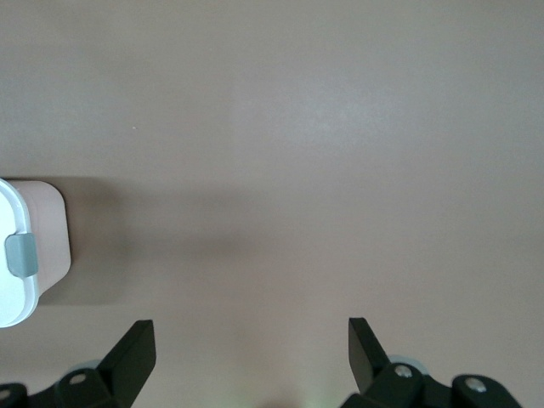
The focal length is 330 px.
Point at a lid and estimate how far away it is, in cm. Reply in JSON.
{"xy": [19, 293], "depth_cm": 49.2}
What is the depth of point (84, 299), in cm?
65.8
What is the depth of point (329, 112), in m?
0.59
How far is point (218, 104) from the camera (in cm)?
58.8
